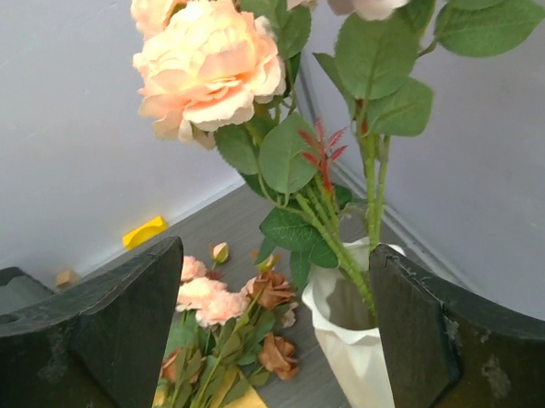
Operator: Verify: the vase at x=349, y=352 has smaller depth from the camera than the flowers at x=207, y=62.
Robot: No
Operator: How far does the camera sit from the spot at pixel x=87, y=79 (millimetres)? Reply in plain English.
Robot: Somewhere near 541 millimeters.
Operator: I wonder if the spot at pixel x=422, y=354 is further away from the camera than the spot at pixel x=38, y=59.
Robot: No
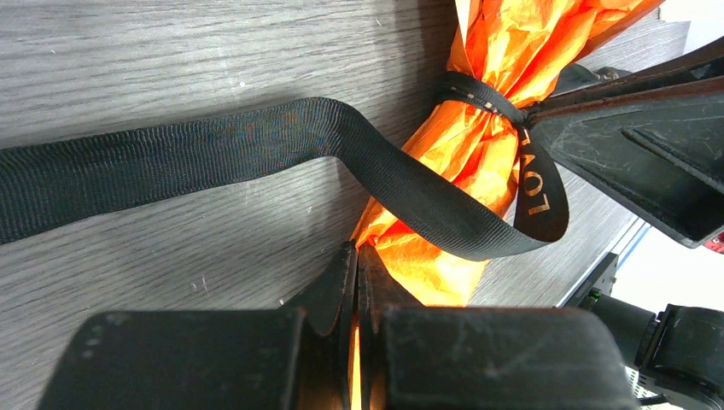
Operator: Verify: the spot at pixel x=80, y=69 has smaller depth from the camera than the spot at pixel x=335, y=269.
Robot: Yes
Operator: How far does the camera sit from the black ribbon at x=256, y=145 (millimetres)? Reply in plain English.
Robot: Somewhere near 114 millimeters.
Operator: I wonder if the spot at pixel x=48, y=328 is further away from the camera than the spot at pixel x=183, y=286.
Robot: No
